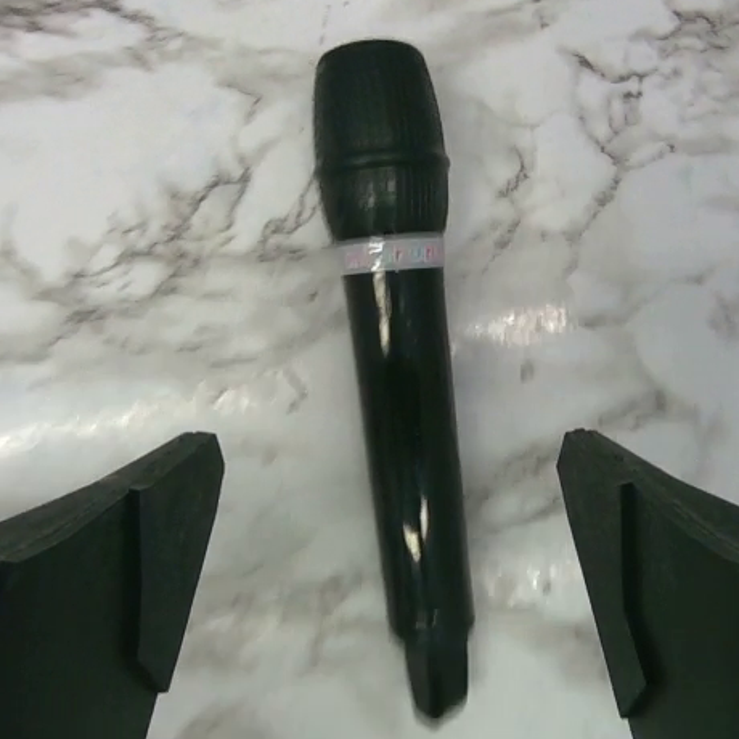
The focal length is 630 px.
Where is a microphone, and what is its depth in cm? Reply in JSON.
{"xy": [381, 158], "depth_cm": 19.4}
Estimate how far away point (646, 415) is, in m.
0.241
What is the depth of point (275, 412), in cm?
24.0
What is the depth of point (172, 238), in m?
0.235
